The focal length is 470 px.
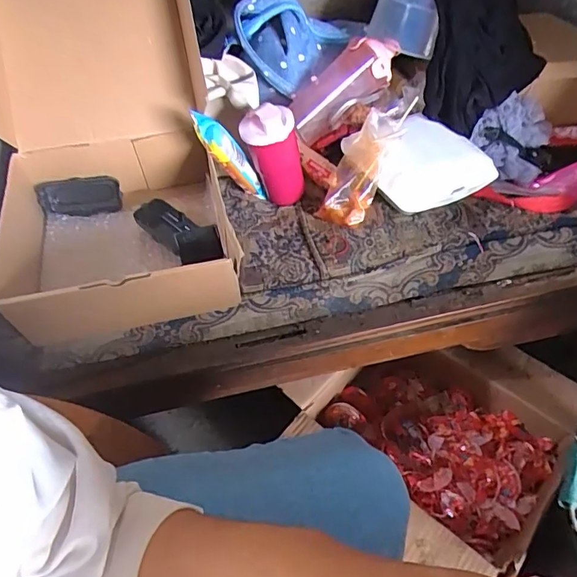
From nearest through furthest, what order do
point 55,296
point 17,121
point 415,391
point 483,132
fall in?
point 55,296 < point 17,121 < point 483,132 < point 415,391

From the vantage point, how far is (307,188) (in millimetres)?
732

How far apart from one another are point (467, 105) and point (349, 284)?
33.2 centimetres

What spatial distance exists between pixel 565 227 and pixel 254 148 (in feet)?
1.49

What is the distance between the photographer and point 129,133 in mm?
653

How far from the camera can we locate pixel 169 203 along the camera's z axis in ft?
2.32

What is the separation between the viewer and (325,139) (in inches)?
30.57

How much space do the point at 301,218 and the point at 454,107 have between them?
0.29 meters

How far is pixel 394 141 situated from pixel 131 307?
41.0 cm

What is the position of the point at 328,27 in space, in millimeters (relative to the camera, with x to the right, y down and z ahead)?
(69, -447, 809)

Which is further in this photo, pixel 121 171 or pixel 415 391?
pixel 415 391

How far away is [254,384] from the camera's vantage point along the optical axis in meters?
0.66

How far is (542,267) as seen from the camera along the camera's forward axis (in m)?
0.68

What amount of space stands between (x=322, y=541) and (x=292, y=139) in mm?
533

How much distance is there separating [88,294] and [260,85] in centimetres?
47.9

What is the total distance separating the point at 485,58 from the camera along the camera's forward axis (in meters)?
0.67

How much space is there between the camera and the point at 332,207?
68.3cm

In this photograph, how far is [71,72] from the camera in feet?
2.20

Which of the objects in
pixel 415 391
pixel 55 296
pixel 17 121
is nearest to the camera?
pixel 55 296

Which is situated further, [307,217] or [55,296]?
[307,217]

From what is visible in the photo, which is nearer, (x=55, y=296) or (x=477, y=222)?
(x=55, y=296)

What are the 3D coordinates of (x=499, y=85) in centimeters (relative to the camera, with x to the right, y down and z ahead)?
(31.2, -30.1, 69.9)

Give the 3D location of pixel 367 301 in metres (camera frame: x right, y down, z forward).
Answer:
(0.109, 0.018, 0.650)
